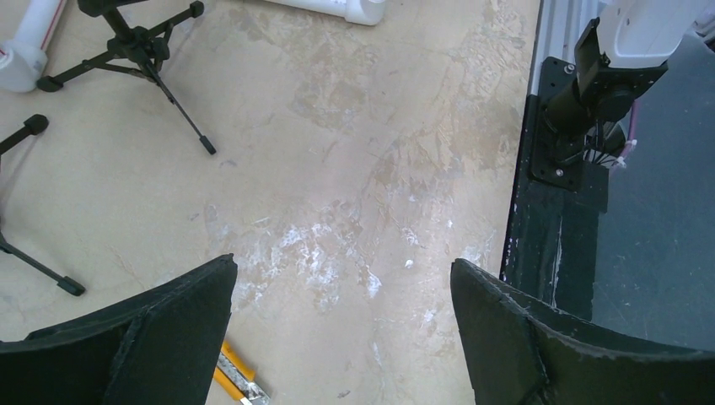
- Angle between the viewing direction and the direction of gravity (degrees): 20°
